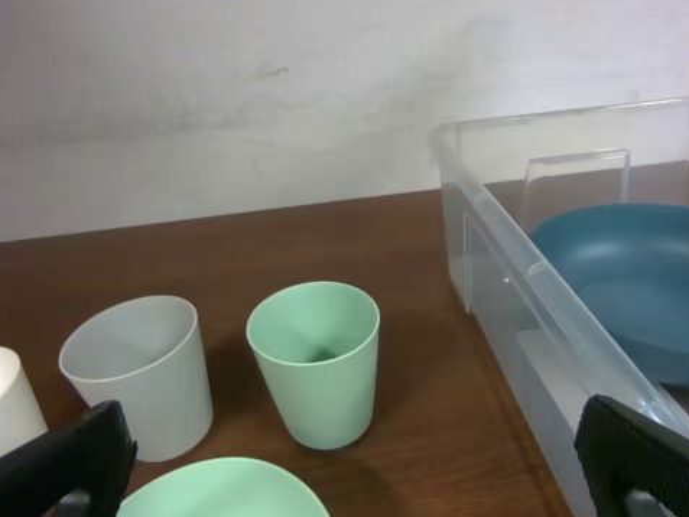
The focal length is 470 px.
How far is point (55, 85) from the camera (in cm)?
53.5
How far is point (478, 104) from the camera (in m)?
0.59
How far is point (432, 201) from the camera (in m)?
0.60
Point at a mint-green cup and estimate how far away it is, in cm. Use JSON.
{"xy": [315, 322], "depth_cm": 31.5}
